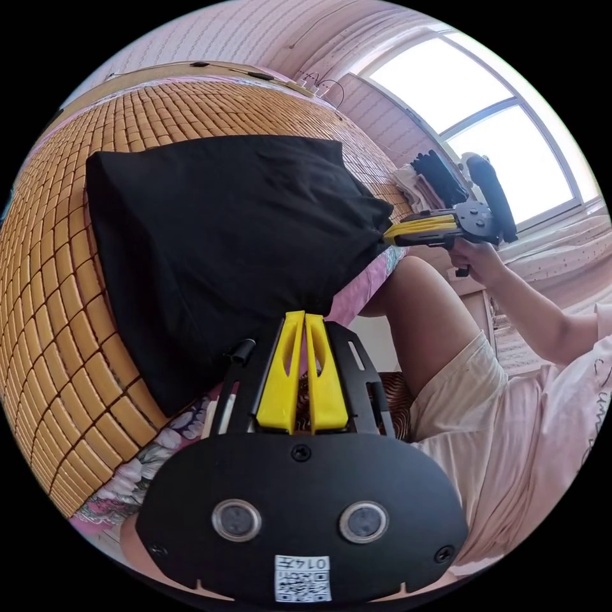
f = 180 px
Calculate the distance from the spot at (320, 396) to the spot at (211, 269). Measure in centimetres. roughly 15.9 centimetres
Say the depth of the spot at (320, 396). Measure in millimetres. Roughly 70 millimetres from the viewpoint.
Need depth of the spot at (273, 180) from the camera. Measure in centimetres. I'd say 23.8 centimetres.
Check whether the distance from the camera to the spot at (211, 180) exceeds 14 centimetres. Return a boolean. True
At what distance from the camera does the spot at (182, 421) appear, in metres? 0.120 metres or so.
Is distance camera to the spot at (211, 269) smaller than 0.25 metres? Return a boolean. True
